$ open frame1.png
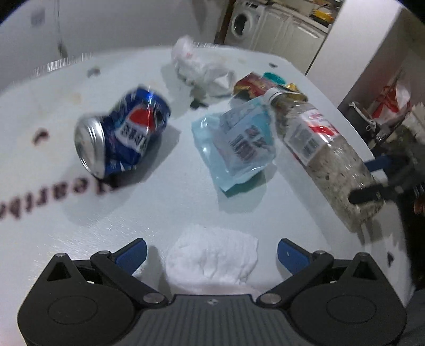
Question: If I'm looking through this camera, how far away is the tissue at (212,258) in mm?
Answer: 159

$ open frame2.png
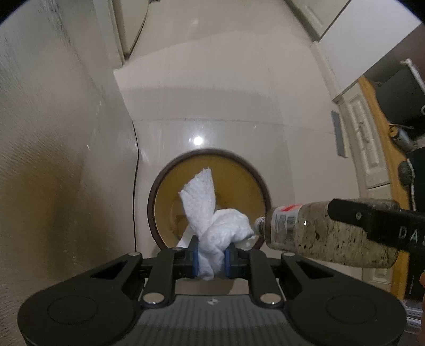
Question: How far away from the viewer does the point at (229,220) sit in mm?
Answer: 131

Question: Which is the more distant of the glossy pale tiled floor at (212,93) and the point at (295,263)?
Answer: glossy pale tiled floor at (212,93)

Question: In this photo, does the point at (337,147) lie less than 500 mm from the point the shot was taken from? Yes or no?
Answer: no

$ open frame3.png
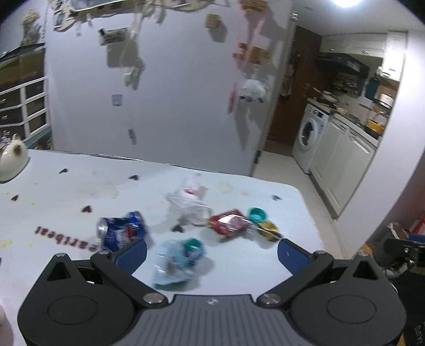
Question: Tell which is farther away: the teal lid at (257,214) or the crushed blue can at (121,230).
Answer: teal lid

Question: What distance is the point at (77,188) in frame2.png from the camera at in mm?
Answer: 244

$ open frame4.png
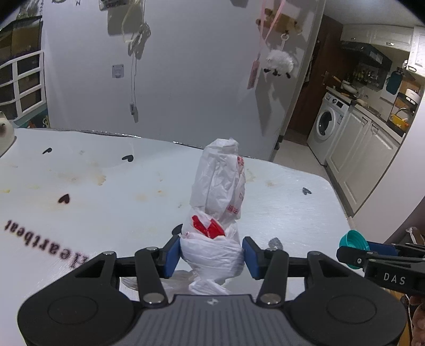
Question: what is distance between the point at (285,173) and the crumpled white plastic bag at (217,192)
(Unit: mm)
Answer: 379

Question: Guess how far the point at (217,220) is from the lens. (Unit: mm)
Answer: 142

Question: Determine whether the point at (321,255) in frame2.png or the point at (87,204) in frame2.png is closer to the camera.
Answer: point at (321,255) in frame2.png

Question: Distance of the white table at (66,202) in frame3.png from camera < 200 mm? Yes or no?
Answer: no

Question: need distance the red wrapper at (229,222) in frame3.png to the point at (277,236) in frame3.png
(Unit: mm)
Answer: 121

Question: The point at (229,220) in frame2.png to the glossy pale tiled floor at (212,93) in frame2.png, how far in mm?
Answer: 719

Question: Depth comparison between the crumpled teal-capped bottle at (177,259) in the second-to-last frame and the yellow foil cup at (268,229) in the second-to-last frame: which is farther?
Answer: yellow foil cup

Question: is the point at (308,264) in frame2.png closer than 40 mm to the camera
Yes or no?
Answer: no

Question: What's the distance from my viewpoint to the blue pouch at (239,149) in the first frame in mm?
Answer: 201

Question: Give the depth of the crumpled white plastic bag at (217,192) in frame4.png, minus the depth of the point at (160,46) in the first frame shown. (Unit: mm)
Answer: -426

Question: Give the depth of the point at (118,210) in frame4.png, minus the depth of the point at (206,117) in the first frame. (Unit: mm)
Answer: 59

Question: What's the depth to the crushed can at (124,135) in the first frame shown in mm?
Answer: 168

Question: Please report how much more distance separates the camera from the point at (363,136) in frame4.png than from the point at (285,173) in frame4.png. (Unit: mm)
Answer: 927

